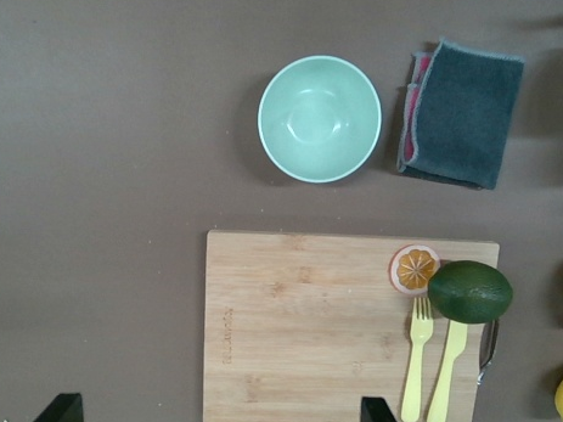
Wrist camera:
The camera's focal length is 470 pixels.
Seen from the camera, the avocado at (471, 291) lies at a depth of 48 centimetres.
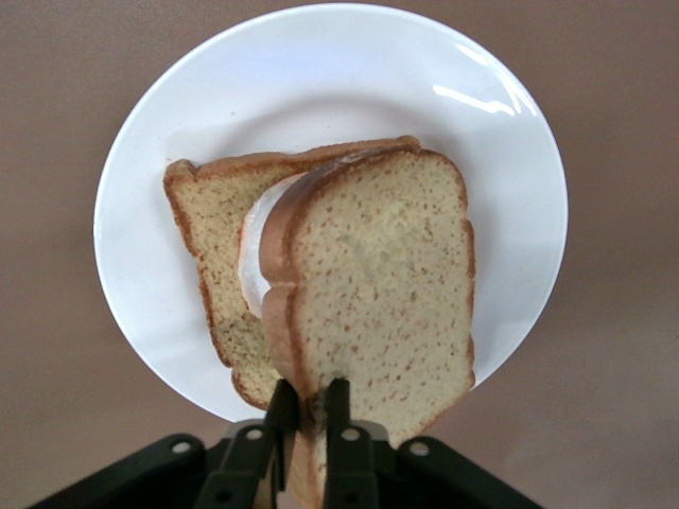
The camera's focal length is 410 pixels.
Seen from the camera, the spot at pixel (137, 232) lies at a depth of 18 centimetres.
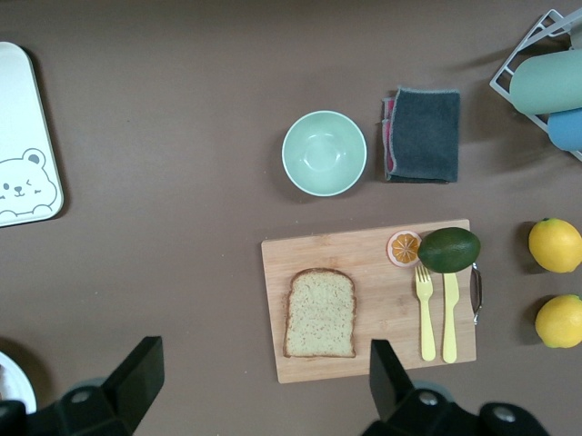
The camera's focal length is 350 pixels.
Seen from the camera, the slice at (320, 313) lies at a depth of 56 centimetres.
